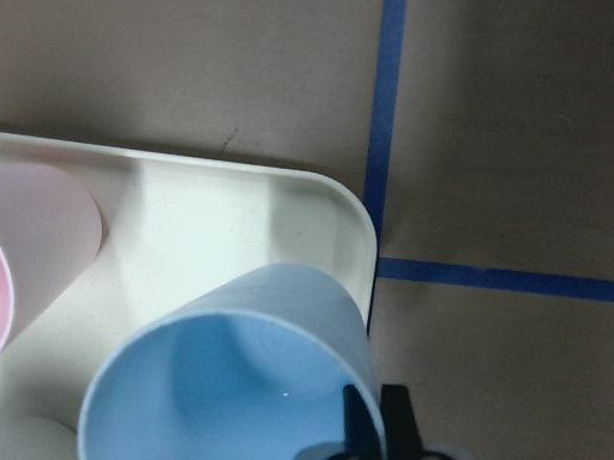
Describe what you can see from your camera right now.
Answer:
I'm looking down at a white tray with rounded corners on a grey-brown surface marked with strips of blue tape. A light blue cup is close to the camera at the bottom, with dark gripper fingers at its rim, and a pale pink cup lies in the tray at the left. Part of another pale, rounded object shows in the bottom left corner.
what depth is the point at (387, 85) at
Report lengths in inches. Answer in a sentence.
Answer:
Seen from the camera, the point at (387, 85) lies at a depth of 9.4 inches.
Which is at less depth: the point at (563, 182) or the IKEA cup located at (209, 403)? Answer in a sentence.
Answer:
In the depth comparison of the point at (563, 182) and the IKEA cup located at (209, 403), the closer one is the IKEA cup located at (209, 403).
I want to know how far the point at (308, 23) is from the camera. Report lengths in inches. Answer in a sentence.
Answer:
The camera is separated from the point at (308, 23) by 9.3 inches.
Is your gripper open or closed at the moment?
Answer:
Closed on the blue cup's rim
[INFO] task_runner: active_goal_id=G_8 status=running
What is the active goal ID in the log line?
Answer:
G_8
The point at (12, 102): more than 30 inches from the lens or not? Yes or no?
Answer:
no
